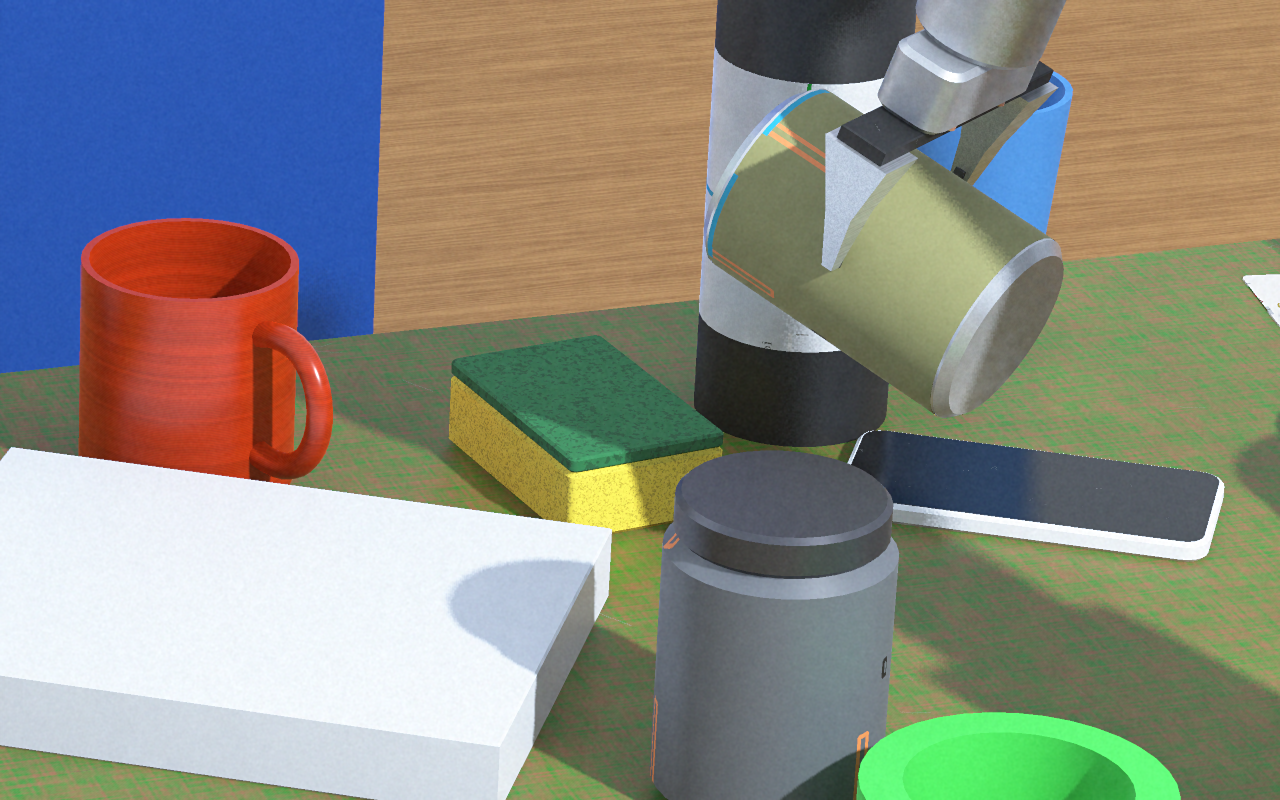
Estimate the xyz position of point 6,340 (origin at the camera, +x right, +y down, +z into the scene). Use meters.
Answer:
(-0.395, -0.037, 3.553)

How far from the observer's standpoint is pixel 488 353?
2.18 metres

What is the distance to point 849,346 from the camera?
2.00 metres

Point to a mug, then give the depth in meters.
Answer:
(197,352), 2.090 meters

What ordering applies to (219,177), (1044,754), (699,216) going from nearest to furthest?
(1044,754) < (219,177) < (699,216)

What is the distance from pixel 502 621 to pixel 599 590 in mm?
74

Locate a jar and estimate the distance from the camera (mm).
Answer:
[773, 629], 1872 mm

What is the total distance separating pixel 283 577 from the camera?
2009 mm

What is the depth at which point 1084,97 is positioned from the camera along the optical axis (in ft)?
14.22

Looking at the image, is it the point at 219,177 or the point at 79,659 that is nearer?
the point at 79,659

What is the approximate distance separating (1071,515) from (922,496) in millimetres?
57

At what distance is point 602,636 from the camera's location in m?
2.04

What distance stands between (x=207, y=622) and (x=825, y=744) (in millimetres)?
229

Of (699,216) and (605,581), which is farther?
(699,216)

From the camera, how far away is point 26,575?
200.0 centimetres

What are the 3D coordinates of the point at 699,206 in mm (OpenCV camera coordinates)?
(43, -139, 4090)

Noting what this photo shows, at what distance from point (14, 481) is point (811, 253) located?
310 millimetres

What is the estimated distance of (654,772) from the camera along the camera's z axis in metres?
1.93

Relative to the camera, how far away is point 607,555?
6.755 feet
